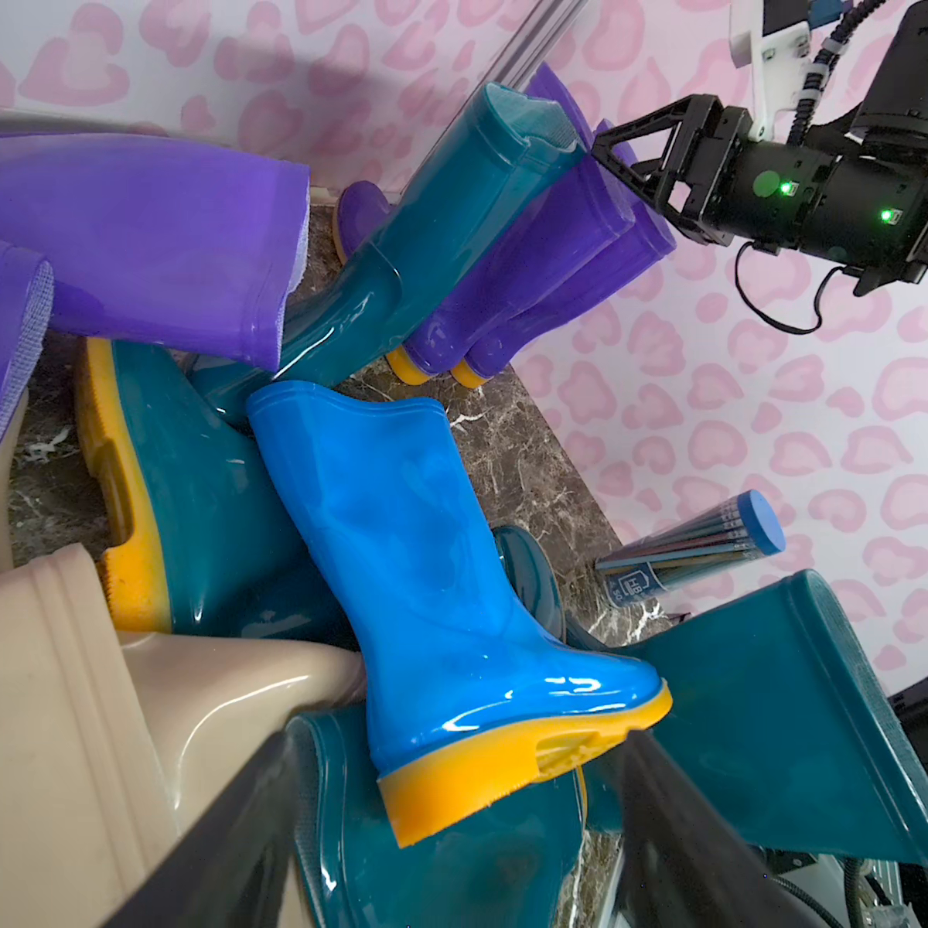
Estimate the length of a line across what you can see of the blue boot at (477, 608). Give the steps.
True span ≈ 26.5 cm
Edge pixels: (404, 400), (538, 781)
Span in pixels = √((538 − 404)² + (781 − 400)²) = 404 px
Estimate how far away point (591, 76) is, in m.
0.636
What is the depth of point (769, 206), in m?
0.341
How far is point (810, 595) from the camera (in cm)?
33.0
